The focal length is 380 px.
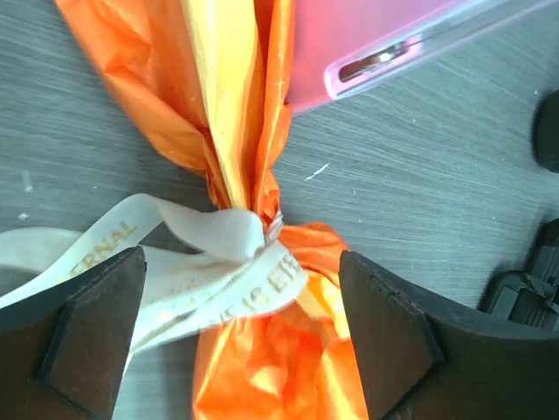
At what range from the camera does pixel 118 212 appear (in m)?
0.205

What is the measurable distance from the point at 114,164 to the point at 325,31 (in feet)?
0.422

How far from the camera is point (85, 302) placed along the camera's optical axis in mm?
90

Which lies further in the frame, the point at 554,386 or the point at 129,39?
the point at 129,39

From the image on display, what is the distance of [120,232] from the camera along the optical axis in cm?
20.6

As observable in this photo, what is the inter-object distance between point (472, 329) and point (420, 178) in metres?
0.297

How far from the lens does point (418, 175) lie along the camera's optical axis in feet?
1.148

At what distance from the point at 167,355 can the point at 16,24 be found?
0.660ft

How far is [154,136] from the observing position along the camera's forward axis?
0.185 metres

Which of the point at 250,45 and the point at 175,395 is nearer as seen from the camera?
the point at 250,45

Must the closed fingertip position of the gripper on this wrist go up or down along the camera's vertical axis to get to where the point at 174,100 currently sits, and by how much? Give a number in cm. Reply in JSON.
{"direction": "up", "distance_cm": 7.2}

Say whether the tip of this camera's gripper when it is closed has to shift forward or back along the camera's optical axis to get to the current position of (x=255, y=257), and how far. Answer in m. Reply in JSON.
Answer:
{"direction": "forward", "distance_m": 0.026}

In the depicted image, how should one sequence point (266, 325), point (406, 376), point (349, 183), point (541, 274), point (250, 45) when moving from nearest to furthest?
point (406, 376) → point (250, 45) → point (266, 325) → point (349, 183) → point (541, 274)

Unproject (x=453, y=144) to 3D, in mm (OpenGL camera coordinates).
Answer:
(164, 62, -372)

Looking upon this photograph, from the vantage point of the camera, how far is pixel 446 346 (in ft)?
0.242

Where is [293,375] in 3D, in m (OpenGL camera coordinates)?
(0.008, -0.098, -0.223)

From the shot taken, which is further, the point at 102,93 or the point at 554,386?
the point at 102,93

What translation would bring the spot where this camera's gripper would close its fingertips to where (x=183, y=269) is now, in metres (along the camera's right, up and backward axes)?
(-0.033, -0.011, -0.040)

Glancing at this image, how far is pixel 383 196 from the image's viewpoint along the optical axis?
1.075ft

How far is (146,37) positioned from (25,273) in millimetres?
134

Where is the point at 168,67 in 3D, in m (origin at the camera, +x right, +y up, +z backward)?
(-0.053, 0.068, -0.176)

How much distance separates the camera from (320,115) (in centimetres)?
27.8

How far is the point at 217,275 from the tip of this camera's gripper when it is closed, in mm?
28

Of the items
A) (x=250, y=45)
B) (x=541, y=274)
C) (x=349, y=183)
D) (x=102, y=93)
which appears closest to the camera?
(x=250, y=45)

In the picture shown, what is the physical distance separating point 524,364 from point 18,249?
0.209 metres

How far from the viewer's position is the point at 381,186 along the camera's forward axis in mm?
324

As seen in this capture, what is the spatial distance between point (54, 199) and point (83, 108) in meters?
0.050
